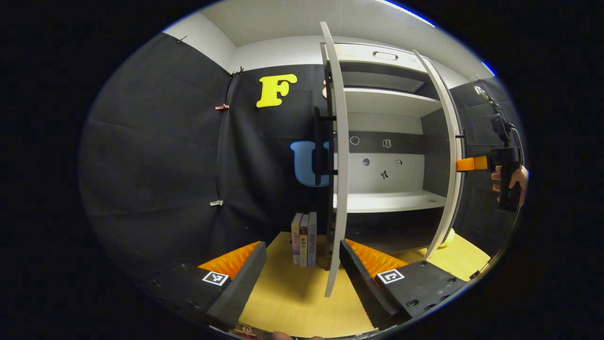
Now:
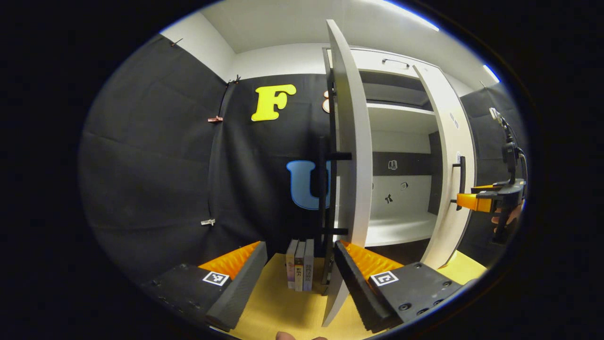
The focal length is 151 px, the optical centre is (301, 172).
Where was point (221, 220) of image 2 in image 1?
[228, 200]
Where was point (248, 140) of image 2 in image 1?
[253, 124]
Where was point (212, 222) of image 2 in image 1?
[220, 202]
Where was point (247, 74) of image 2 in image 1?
[249, 65]
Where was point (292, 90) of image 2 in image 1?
[294, 79]
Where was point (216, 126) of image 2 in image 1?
[223, 113]
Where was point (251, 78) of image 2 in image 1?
[254, 69]
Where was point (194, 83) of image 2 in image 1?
[201, 74]
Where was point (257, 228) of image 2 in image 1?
[263, 207]
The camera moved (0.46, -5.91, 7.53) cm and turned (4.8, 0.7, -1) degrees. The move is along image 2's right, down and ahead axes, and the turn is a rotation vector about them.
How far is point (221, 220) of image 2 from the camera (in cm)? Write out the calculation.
In image 1: (228, 200)
Lens distortion: too large to triangulate
Estimated depth ≈ 82.5 cm
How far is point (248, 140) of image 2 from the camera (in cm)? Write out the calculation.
In image 1: (253, 124)
Lens distortion: too large to triangulate
Estimated depth ≈ 87.1 cm
